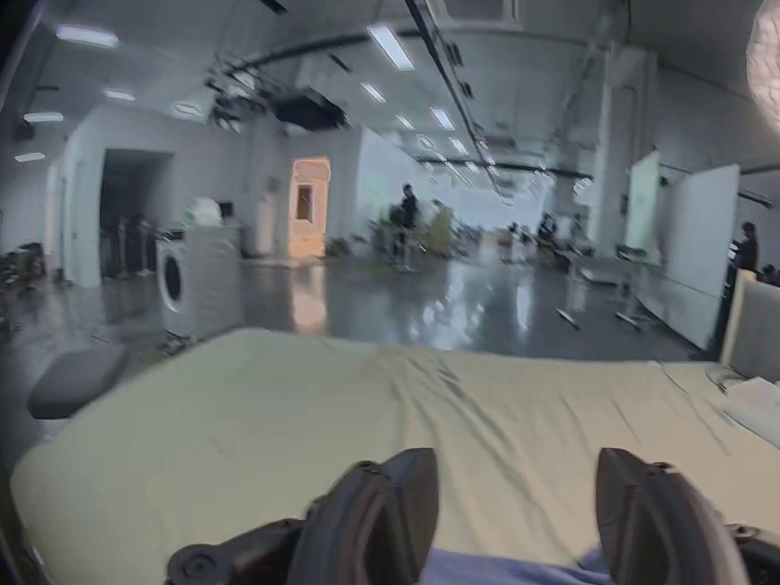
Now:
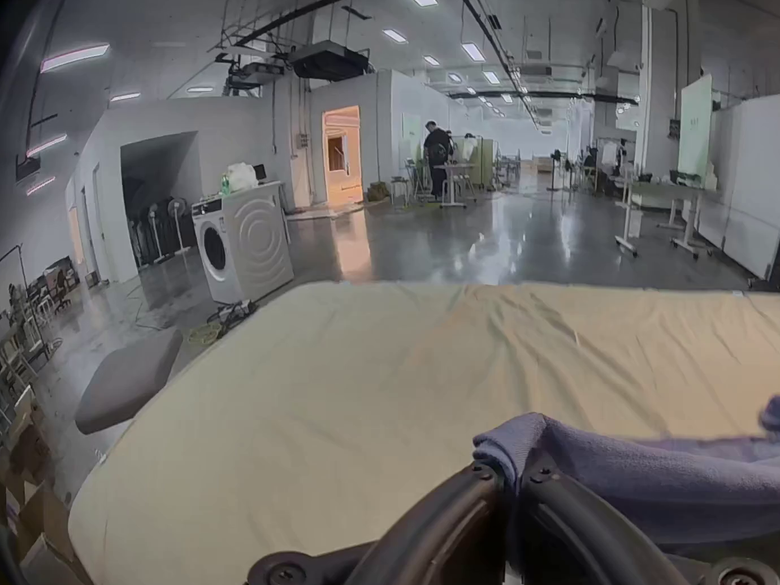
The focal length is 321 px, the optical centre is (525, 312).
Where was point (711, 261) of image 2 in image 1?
[654, 334]
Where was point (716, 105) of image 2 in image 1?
[664, 180]
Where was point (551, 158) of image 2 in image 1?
[508, 230]
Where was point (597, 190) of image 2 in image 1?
[551, 264]
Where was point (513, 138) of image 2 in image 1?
[477, 207]
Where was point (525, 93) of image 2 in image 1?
[490, 163]
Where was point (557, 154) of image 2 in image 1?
[514, 226]
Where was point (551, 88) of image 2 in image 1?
[515, 161]
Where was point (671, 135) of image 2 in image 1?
[621, 211]
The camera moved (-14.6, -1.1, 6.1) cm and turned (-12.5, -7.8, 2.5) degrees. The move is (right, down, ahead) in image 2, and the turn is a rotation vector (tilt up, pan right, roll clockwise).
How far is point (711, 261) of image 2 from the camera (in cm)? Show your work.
Same point in image 1: (654, 334)
Lens distortion: too large to triangulate
Depth: about 306.0 cm
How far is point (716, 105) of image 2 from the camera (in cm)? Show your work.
Same point in image 1: (664, 180)
Lens distortion: too large to triangulate
Depth: about 320.3 cm
